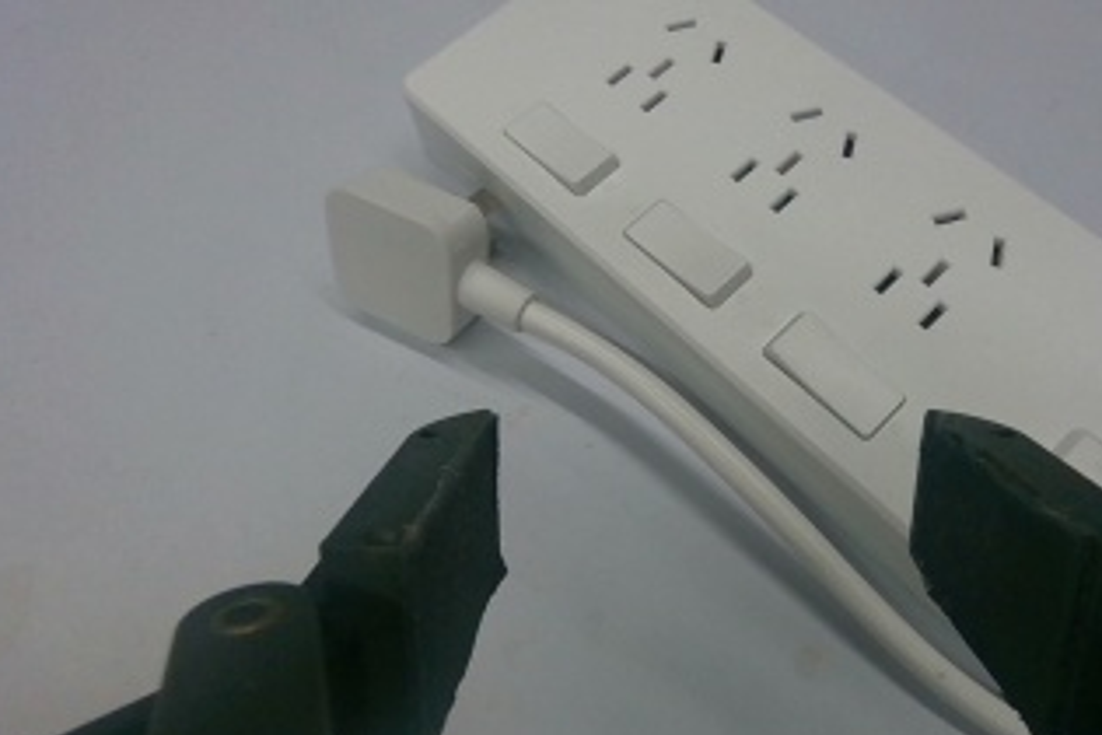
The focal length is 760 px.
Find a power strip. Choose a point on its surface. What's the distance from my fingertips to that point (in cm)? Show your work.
Where the fingertips would meet: at (698, 477), depth ≈ 11.2 cm
Power strip: at (837, 278), depth ≈ 17.0 cm
Ahead = object depth - fingertip depth = 17.0 - 11.2 = 5.8 cm
Right of the fingertips ≈ 3.6 cm
Down from the fingertips ≈ -4.0 cm
Straight-line distance = sqrt(ahead^2 + right^2 + down^2) = sqrt(5.8^2 + 3.6^2 + (-4.0)^2) = 7.9 cm
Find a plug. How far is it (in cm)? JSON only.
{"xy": [411, 236], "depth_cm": 17.1}
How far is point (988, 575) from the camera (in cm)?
8.6
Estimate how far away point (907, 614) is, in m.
0.163
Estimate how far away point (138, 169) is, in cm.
22.3
